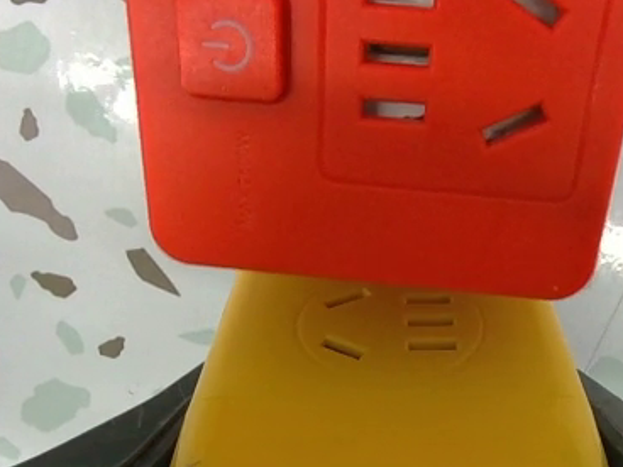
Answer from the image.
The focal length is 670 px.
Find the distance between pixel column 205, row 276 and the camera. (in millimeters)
194

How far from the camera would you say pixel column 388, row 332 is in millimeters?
108

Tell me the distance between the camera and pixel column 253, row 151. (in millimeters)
84

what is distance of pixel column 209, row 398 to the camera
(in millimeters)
99

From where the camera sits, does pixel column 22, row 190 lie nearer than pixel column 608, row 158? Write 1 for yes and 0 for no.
0

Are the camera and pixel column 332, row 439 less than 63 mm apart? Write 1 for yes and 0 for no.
0

